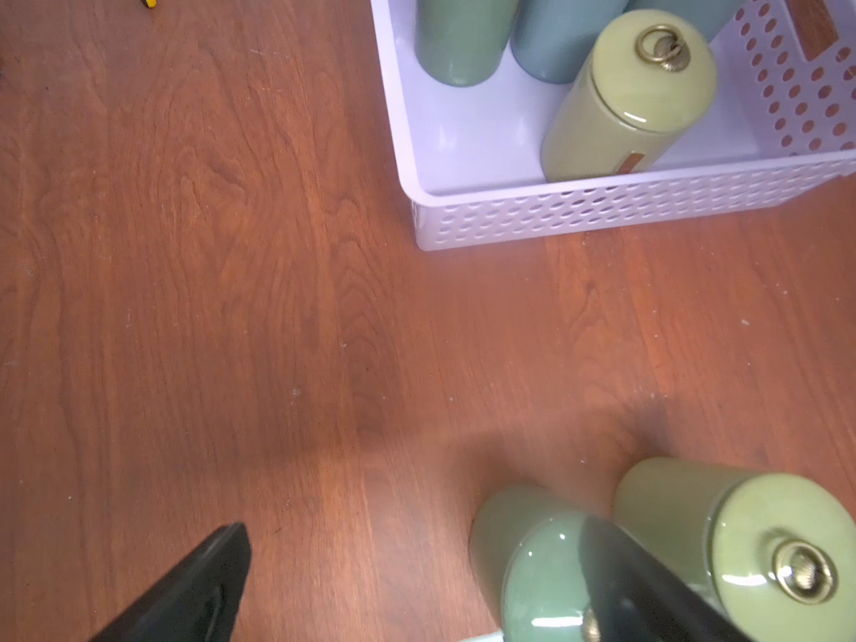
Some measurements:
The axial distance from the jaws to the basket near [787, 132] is eleven inches.
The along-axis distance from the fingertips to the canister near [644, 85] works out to seven inches.
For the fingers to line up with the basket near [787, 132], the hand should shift twelve inches right.
